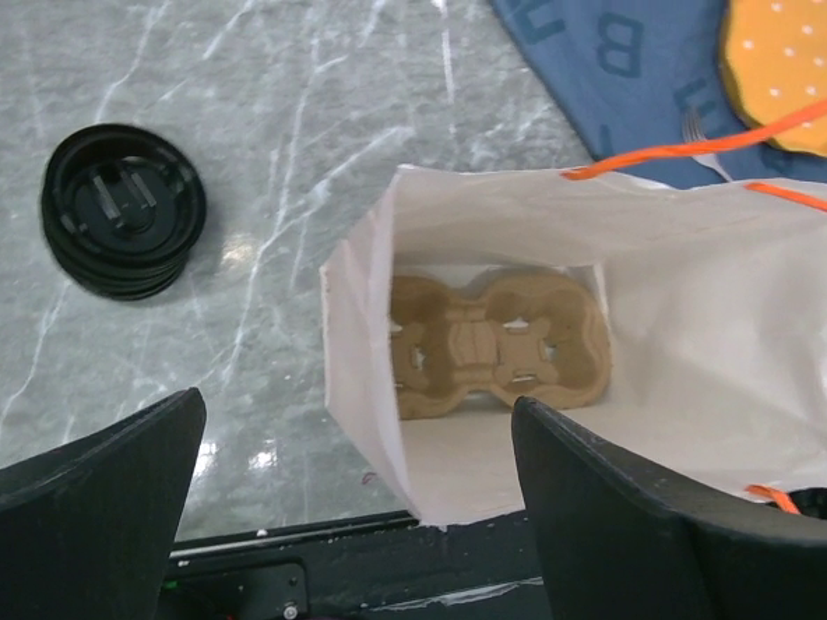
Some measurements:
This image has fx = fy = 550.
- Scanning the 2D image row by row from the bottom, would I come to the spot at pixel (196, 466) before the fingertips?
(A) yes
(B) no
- (A) yes
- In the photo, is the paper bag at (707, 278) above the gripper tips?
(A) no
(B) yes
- (B) yes
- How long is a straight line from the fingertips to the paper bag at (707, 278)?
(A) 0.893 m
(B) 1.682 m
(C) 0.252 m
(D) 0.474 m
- (C) 0.252 m
